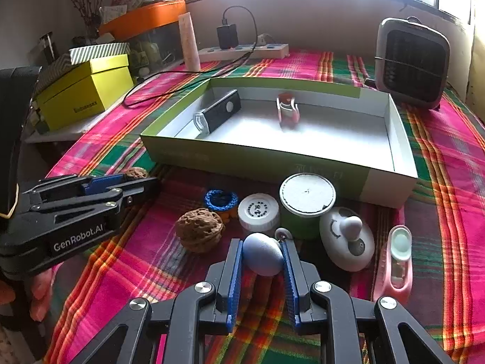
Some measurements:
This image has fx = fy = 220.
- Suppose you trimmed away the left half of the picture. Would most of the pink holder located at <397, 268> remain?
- Yes
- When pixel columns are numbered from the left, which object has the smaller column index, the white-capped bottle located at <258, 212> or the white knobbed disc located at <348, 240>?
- The white-capped bottle
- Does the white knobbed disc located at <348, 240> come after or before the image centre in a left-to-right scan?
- After
